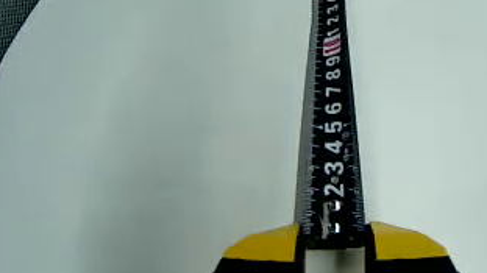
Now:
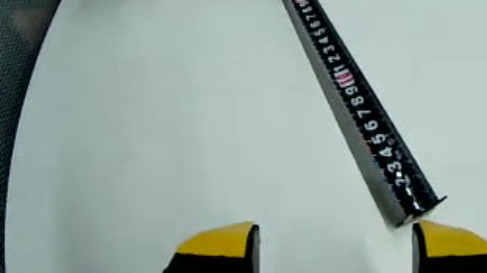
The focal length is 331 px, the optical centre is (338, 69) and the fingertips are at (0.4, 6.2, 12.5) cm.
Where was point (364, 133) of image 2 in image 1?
[319, 116]
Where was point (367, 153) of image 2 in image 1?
[313, 141]
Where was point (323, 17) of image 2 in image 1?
out of view
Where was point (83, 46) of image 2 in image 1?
out of view
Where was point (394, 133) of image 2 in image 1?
[354, 125]
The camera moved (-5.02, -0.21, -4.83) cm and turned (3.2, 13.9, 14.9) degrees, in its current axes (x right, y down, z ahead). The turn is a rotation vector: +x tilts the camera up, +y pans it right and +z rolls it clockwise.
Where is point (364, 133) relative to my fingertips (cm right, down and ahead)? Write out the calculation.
Match in image 1: (319, 116)
Lens distortion: small
Without the rotation = (319, 116) rotated by (-3.2, -13.9, -14.9) degrees = (252, 151)
Parallax in x = 252 - 364 = -112 px
Pixels from centre = 252 - 338 = -86 px
Depth = (focal length × move right - pixels from centre × move ahead) / parallax = (331 × (-5.02) - (-86) × (-4.83)) / (-112) = (-1661.62 - 415.38) / (-112) = -2077 / (-112) = 18.5 cm
Right of the camera = (x - centre x) × depth / focal length = (364 - 338) × 18.5 / 331 = 1.5 cm
Down from the camera = (y - centre y) × depth / focal length = (133 - 69) × 18.5 / 331 = 3.6 cm
From the fingertips = (right, down, depth) - fingertips = (1.5, 3.6, 18.5) - (0.4, 6.2, 12.5) = (1.1, -2.6, 6.0) cm
Between the fingers? no
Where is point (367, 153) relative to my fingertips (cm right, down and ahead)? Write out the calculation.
Match in image 1: (313, 141)
Lens distortion: small
Without the rotation = (313, 141) rotated by (-3.2, -13.9, -14.9) degrees = (253, 179)
Parallax in x = 253 - 367 = -114 px
Pixels from centre = 253 - 338 = -85 px
Depth = (focal length × move right - pixels from centre × move ahead) / parallax = (331 × (-5.02) - (-85) × (-4.83)) / (-114) = (-1661.62 - 410.55) / (-114) = -2072.17 / (-114) = 18.2 cm
Right of the camera = (x - centre x) × depth / focal length = (367 - 338) × 18.2 / 331 = 1.6 cm
Down from the camera = (y - centre y) × depth / focal length = (153 - 69) × 18.2 / 331 = 4.6 cm
From the fingertips = (right, down, depth) - fingertips = (1.6, 4.6, 18.2) - (0.4, 6.2, 12.5) = (1.2, -1.6, 5.7) cm
Between the fingers? no
